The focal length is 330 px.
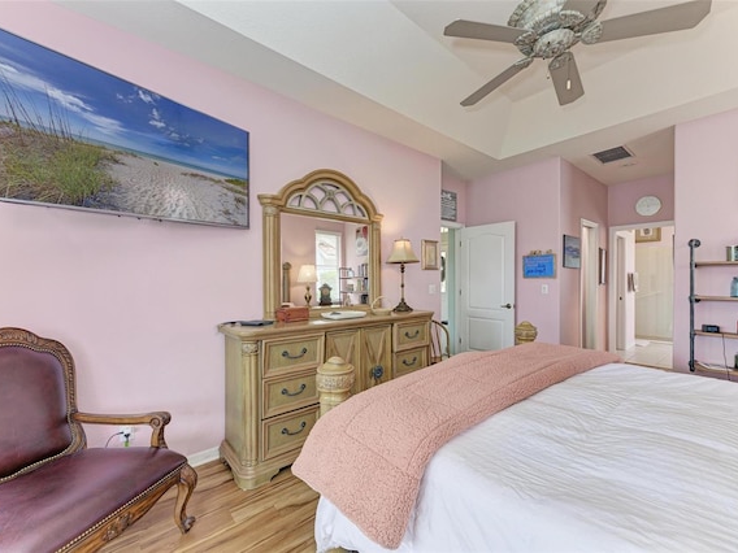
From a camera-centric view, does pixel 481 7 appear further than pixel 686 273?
No

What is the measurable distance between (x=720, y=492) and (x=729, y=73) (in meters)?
3.08

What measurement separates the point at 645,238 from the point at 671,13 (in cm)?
648

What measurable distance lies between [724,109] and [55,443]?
4899 mm

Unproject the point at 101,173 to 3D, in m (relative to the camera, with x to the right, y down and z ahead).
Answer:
(-1.39, -0.54, 1.75)

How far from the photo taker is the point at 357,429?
114 centimetres

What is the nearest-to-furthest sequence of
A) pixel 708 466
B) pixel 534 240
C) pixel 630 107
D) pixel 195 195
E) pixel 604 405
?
1. pixel 708 466
2. pixel 604 405
3. pixel 195 195
4. pixel 630 107
5. pixel 534 240

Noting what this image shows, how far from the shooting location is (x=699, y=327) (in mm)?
2818

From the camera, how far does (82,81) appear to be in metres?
1.70

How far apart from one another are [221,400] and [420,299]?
7.13ft

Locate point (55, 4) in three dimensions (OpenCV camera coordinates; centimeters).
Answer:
(-160, -139, 172)

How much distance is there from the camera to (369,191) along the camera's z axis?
3.13 m

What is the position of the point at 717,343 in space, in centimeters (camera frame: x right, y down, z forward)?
(300, 57, 274)

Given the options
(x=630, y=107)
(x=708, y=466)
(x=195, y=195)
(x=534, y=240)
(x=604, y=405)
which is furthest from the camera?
(x=534, y=240)

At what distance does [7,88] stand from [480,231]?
421 cm

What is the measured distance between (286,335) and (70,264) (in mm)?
1176

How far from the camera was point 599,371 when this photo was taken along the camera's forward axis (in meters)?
1.77

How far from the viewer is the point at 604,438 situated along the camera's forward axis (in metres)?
1.06

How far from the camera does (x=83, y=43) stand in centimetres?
180

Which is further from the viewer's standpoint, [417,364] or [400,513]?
[417,364]

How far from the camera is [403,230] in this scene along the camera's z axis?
3435 mm

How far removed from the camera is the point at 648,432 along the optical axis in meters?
1.08

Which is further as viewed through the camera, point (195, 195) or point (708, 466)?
point (195, 195)
